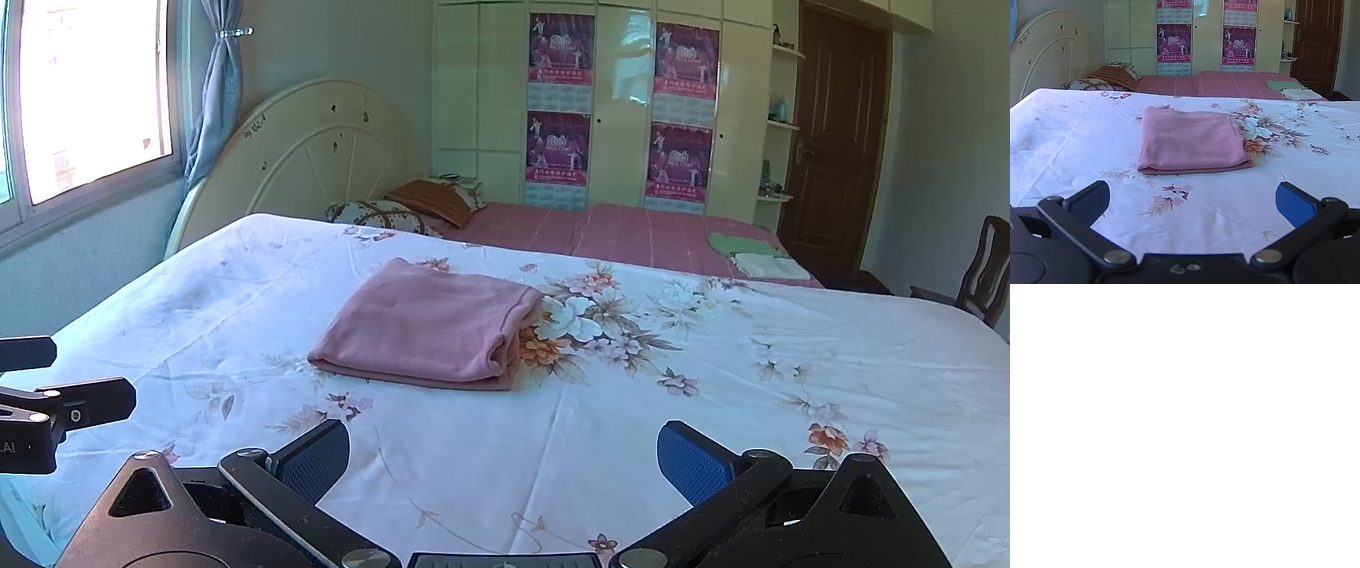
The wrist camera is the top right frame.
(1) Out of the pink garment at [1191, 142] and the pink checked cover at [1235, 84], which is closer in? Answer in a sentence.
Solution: The nearer to the camera, of the pink garment at [1191, 142] and the pink checked cover at [1235, 84], is the pink garment.
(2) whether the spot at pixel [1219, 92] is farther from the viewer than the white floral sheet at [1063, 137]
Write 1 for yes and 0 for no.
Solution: 1
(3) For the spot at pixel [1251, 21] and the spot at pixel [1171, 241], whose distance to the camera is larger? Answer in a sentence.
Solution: Seen from the camera, of the spot at pixel [1251, 21] and the spot at pixel [1171, 241] the further one is the spot at pixel [1251, 21].
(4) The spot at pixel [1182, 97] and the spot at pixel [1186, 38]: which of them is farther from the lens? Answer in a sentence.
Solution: Checking the spot at pixel [1182, 97] against the spot at pixel [1186, 38], the farther from the camera turns out to be the spot at pixel [1186, 38].
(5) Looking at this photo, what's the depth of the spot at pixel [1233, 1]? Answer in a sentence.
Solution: The camera is separated from the spot at pixel [1233, 1] by 2.47 m.
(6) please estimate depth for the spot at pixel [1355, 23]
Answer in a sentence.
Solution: The spot at pixel [1355, 23] lies at roughly 2.69 m from the camera.
